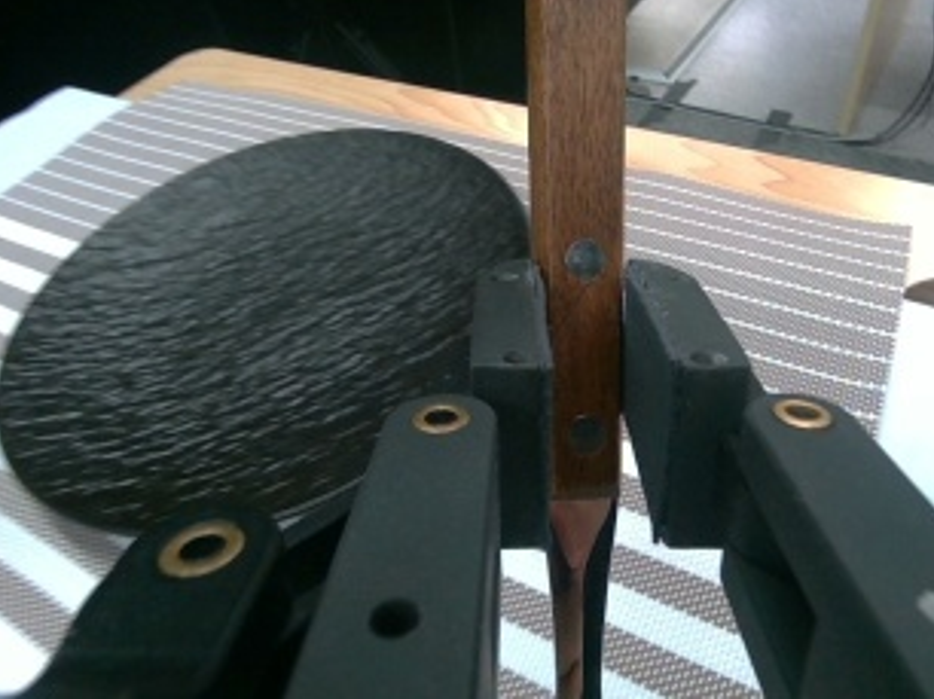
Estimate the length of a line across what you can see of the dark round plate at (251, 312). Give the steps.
True size ≈ 20.4 cm
Edge pixels: (54, 508), (459, 150)
Apparent size = √((459 − 54)² + (508 − 150)²) = 541 px
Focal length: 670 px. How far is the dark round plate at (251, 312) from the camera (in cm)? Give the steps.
Distance = focal length × true size ÷ apparent size = 670 × 20.4 ÷ 541 = 25.3 cm
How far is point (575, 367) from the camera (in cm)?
9.9
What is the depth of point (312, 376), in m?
0.244
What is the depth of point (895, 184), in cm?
32.0
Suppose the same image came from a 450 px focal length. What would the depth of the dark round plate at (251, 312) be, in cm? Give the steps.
Distance = focal length × true size ÷ apparent size = 450 × 20.4 ÷ 541 = 17.0 cm
